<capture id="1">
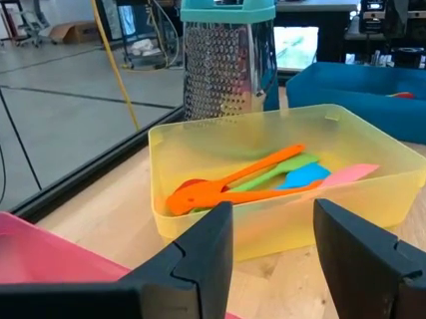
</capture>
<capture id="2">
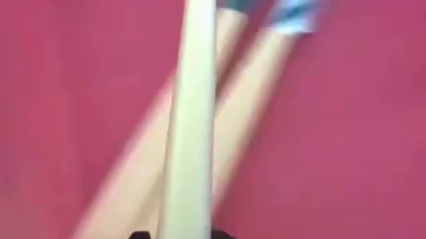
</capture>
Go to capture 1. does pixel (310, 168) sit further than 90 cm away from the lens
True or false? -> False.
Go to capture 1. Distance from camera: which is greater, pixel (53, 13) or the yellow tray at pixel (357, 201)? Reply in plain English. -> Pixel (53, 13) is deeper.
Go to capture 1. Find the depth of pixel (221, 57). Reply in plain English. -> Estimated at 42 cm.
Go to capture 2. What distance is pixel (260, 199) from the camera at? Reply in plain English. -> 17 cm.
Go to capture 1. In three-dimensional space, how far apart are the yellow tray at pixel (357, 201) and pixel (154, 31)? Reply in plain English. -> Approximately 482 cm.
